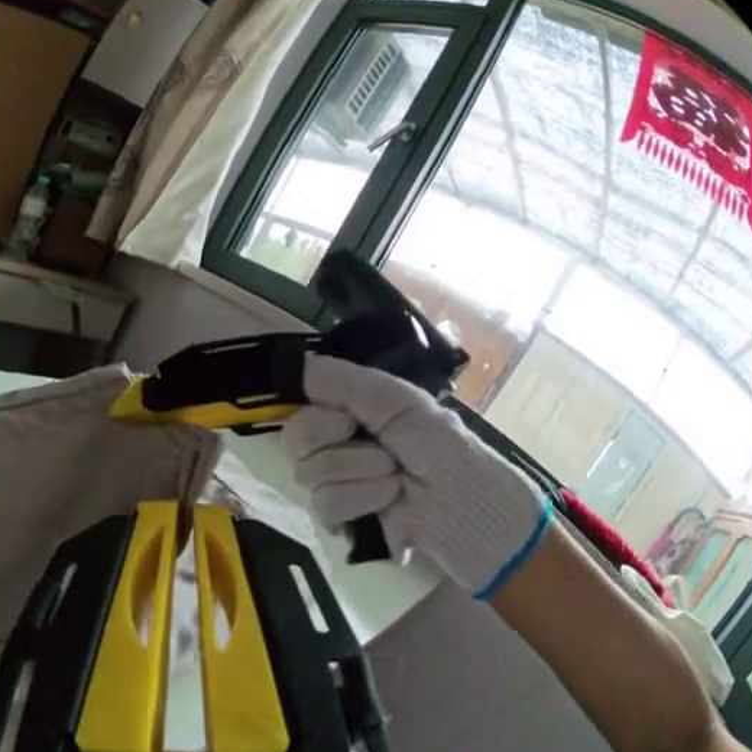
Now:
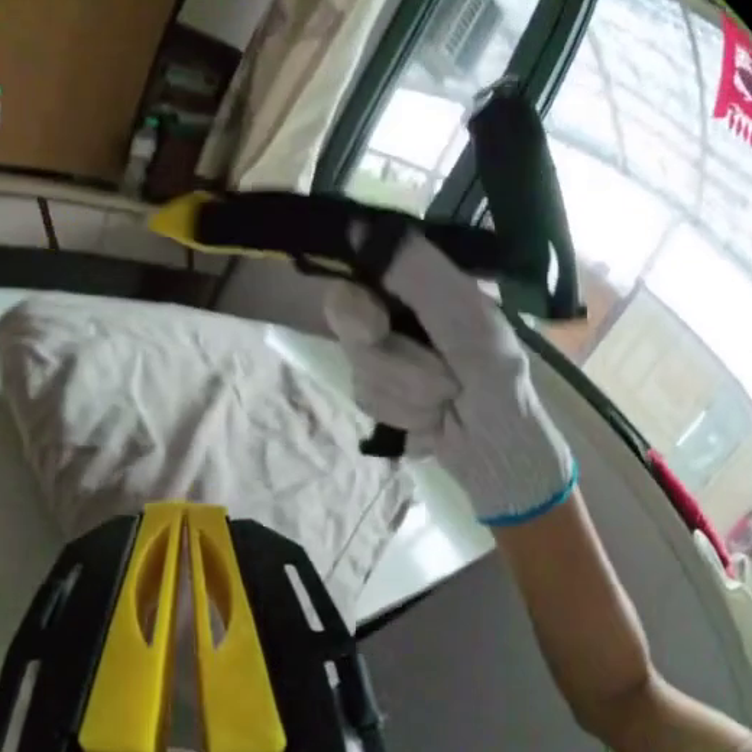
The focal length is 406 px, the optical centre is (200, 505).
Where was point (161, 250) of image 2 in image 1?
[44, 313]
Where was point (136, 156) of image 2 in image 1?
[25, 215]
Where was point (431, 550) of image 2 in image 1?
hidden
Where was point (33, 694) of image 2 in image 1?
on the gripper
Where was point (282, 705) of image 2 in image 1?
on the gripper
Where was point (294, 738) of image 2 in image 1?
on the gripper
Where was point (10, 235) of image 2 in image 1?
out of view
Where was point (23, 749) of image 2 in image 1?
on the gripper
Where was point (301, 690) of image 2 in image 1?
on the gripper
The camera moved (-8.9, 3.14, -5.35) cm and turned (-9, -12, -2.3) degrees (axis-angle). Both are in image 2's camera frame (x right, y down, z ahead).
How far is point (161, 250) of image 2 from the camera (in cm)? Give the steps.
In image 1: (44, 313)
Lens distortion: too large to triangulate
Depth by eye ≈ 113.6 cm
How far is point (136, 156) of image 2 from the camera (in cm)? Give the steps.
In image 1: (25, 215)
Lens distortion: too large to triangulate
Depth by eye ≈ 95.1 cm
